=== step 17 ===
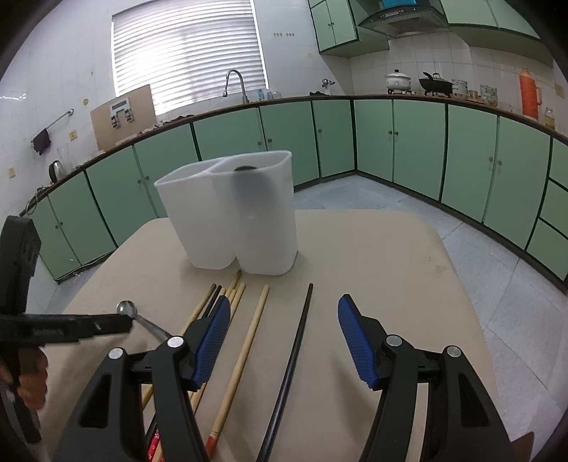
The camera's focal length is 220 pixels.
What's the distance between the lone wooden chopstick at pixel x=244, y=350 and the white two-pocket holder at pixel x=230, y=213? 0.12 metres.
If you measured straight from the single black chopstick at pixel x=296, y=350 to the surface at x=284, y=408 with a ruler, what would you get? 0.05 metres.
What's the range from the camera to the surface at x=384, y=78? 1.60 metres.
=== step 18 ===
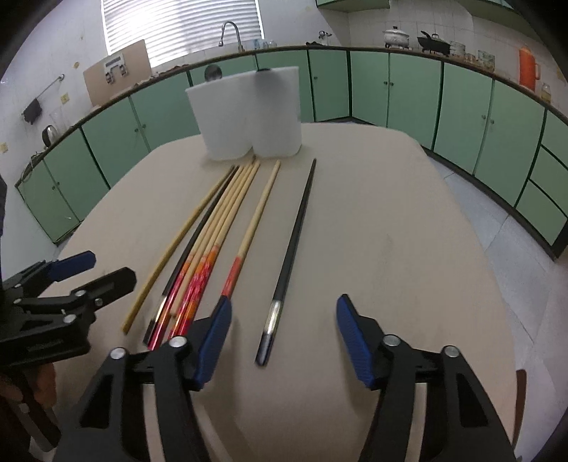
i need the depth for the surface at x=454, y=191 0.95 metres.
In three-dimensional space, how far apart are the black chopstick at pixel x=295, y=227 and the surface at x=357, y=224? 0.05 metres.
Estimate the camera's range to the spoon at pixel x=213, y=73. 0.24 metres.
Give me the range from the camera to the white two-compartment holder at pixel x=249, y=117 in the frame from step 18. 0.24 metres.
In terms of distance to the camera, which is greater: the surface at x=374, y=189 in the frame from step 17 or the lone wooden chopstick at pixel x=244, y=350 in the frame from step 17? The surface at x=374, y=189 in the frame from step 17.
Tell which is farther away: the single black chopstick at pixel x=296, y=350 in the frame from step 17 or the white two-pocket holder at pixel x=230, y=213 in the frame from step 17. The white two-pocket holder.
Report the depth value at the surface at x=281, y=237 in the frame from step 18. 0.18 metres.
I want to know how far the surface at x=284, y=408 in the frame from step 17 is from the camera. 0.12 metres.
